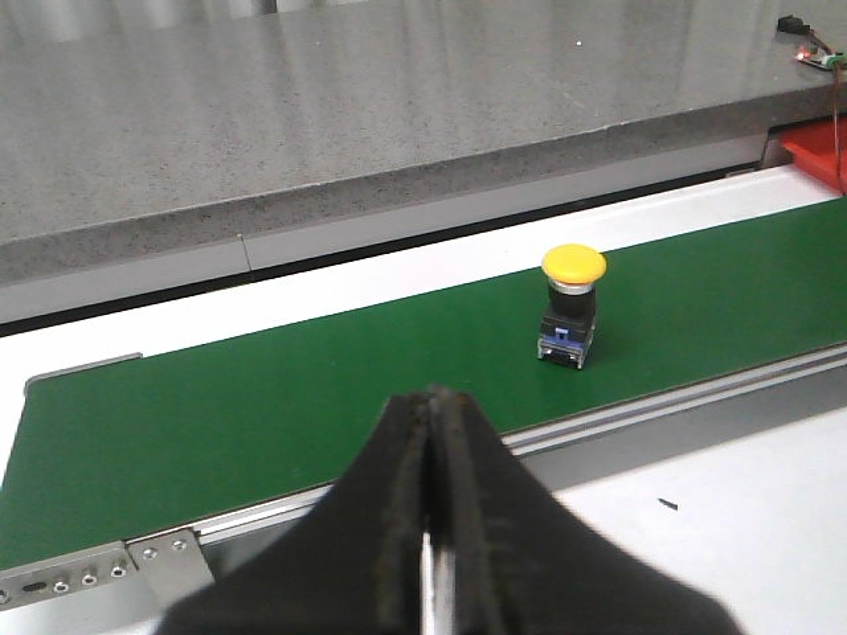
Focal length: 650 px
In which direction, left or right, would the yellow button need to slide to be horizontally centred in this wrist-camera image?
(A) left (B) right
A
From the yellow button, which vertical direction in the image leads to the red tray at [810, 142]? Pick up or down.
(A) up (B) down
A
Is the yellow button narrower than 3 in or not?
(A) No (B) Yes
B
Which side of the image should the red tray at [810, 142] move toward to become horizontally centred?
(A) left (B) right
A
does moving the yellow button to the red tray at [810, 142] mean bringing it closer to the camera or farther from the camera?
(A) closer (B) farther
B
